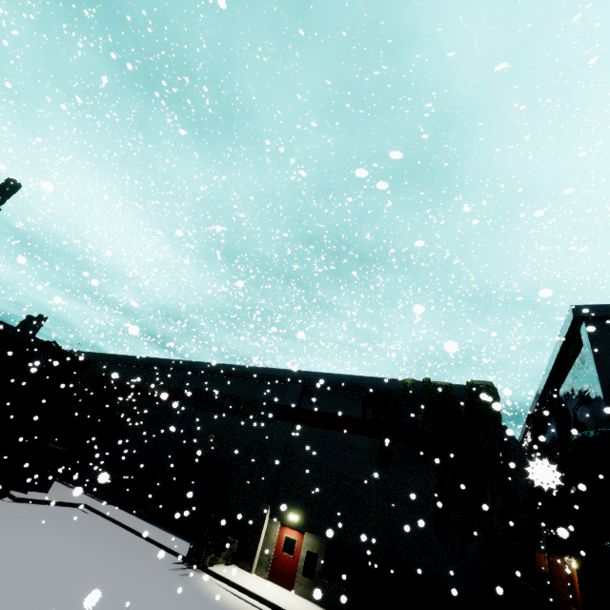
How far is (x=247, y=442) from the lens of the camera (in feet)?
64.8

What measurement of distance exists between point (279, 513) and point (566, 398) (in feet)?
66.8

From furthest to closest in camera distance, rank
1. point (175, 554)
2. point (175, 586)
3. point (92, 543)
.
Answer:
point (175, 554)
point (92, 543)
point (175, 586)

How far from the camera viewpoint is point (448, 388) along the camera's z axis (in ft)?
54.0

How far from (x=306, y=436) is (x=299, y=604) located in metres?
7.27

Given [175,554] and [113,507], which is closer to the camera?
[175,554]

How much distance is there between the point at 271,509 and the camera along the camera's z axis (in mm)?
16859

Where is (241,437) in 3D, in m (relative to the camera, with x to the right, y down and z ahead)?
(-4.19, 8.73, 20.17)

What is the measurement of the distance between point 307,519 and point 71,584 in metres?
9.95

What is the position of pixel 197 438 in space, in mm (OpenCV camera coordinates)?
(-7559, 9440, 21500)

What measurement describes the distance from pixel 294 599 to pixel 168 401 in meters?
16.0

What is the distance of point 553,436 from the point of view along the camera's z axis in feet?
81.0

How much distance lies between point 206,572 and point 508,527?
13.4 meters

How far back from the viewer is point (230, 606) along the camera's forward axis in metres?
11.7

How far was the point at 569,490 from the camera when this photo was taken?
1952 centimetres

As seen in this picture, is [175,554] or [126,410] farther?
[126,410]

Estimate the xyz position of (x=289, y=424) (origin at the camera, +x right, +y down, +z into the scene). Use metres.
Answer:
(-0.98, 7.47, 19.05)

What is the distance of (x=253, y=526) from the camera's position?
16.5m

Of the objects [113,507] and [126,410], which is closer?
[113,507]

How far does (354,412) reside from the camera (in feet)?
59.2

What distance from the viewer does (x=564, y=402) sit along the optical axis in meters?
21.4

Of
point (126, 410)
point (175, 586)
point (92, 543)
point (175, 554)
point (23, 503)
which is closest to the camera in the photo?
point (175, 586)

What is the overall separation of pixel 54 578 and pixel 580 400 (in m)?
26.3
